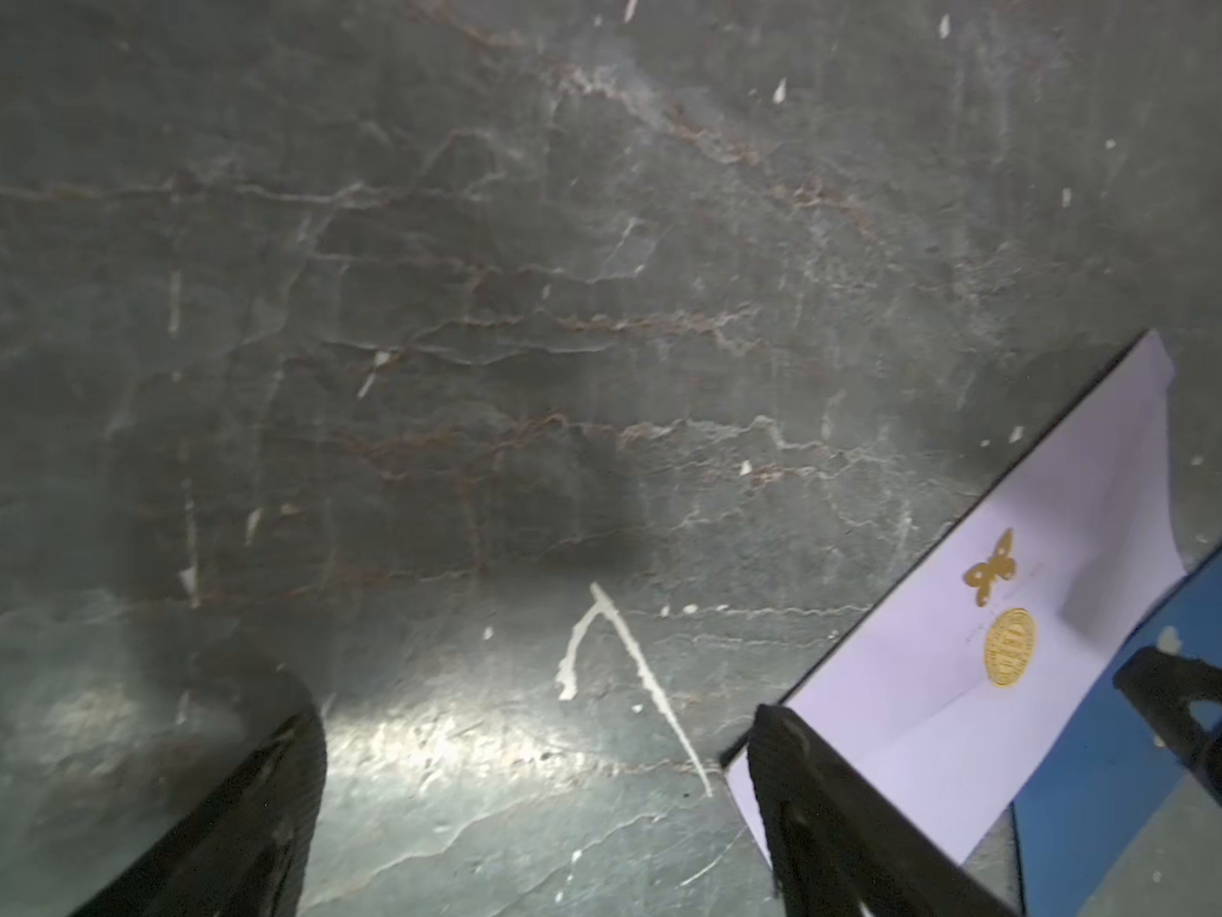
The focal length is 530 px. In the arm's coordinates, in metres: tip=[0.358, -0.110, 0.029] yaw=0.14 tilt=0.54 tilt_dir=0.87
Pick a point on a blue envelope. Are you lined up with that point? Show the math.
Blue envelope: pixel (1105, 778)
Going straight down, the gripper lands at: (506, 697)
Offset right in the image ≈ 0.274 m
Offset up in the image ≈ -0.100 m
Image right, in the arm's axes = (cos(yaw), sin(yaw)) = (cos(0.14), sin(0.14)) = (0.990, 0.140)
Image up, in the arm's axes = (-sin(yaw), cos(yaw)) = (-0.140, 0.990)
Move = offset right * image right + offset up * image up = 0.274 * (0.990, 0.140) + (-0.100) * (-0.140, 0.990) = (0.285, -0.061) m
Target = tip + move = (0.358, -0.110) + (0.285, -0.061) = (0.643, -0.171) m
Length of the move = sqrt(0.285^2 + (-0.061)^2) = 0.291 m
Lined up (within 0.02 m)? 0.291 >= 0.02, so no
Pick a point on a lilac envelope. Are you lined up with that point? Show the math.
Lilac envelope: pixel (943, 735)
Going straight down, the gripper lands at: (506, 697)
Offset right in the image ≈ 0.155 m
Offset up in the image ≈ -0.049 m
Image right, in the arm's axes = (cos(yaw), sin(yaw)) = (cos(0.14), sin(0.14)) = (0.990, 0.140)
Image up, in the arm's axes = (-sin(yaw), cos(yaw)) = (-0.140, 0.990)
Move = offset right * image right + offset up * image up = 0.155 * (0.990, 0.140) + (-0.049) * (-0.140, 0.990) = (0.160, -0.027) m
Target = tip + move = (0.358, -0.110) + (0.160, -0.027) = (0.518, -0.137) m
Length of the move = sqrt(0.160^2 + (-0.027)^2) = 0.162 m
Lined up (within 0.02 m)? 0.162 >= 0.02, so no
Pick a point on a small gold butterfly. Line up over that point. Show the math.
Small gold butterfly: pixel (1001, 565)
Going straight down, the gripper lands at: (506, 697)
Offset right in the image ≈ 0.174 m
Offset up in the image ≈ 0.004 m
Image right, in the arm's axes = (cos(yaw), sin(yaw)) = (cos(0.14), sin(0.14)) = (0.990, 0.140)
Image up, in the arm's axes = (-sin(yaw), cos(yaw)) = (-0.140, 0.990)
Move = offset right * image right + offset up * image up = 0.174 * (0.990, 0.140) + 0.004 * (-0.140, 0.990) = (0.172, 0.028) m
Target = tip + move = (0.358, -0.110) + (0.172, 0.028) = (0.530, -0.082) m
Length of the move = sqrt(0.172^2 + 0.028^2) = 0.174 m
Lined up already (within 0.02 m)? 0.174 >= 0.02, so no
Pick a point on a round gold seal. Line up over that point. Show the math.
Round gold seal: pixel (1011, 634)
Going straight down, the gripper lands at: (506, 697)
Offset right in the image ≈ 0.187 m
Offset up in the image ≈ -0.021 m (measured parallel to the ground, though from here the point appears above the landing spot)
Image right, in the arm's axes = (cos(yaw), sin(yaw)) = (cos(0.14), sin(0.14)) = (0.990, 0.140)
Image up, in the arm's axes = (-sin(yaw), cos(yaw)) = (-0.140, 0.990)
Move = offset right * image right + offset up * image up = 0.187 * (0.990, 0.140) + (-0.021) * (-0.140, 0.990) = (0.188, 0.005) m
Target = tip + move = (0.358, -0.110) + (0.188, 0.005) = (0.546, -0.105) m
Length of the move = sqrt(0.188^2 + 0.005^2) = 0.188 m
Lined up already (within 0.02 m)? 0.188 >= 0.02, so no
